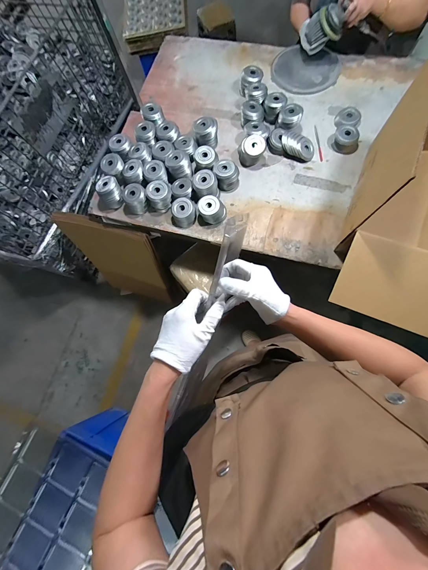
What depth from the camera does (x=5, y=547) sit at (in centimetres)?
65.8

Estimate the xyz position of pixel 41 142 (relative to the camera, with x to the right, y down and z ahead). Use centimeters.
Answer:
(-79.4, -65.5, 107.5)

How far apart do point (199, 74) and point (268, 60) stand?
14.97 inches

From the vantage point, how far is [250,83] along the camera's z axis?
3.415ft

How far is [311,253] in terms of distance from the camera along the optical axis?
0.847 metres

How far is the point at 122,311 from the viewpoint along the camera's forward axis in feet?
5.625

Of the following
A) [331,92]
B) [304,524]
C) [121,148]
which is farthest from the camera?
[331,92]

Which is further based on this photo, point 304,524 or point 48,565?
point 48,565

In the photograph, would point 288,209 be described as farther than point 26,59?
No

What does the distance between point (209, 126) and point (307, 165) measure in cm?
43.0

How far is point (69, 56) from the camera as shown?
1312mm

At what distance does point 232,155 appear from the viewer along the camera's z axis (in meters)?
1.010

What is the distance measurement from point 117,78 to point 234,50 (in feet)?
2.439

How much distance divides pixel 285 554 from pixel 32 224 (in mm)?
1471

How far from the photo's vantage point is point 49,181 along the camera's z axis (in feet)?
4.029

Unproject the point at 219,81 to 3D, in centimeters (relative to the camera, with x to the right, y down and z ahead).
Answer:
(2.6, -100.1, 114.9)

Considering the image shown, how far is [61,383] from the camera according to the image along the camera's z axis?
5.166 feet

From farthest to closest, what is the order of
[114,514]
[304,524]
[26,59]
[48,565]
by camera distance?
[26,59] > [48,565] > [114,514] > [304,524]

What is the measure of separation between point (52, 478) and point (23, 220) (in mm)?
1122

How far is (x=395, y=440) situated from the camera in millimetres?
189

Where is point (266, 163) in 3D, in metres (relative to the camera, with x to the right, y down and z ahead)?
(0.219, -0.507, 0.978)

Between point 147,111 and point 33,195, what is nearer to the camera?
point 147,111

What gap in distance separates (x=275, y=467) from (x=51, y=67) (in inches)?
81.49
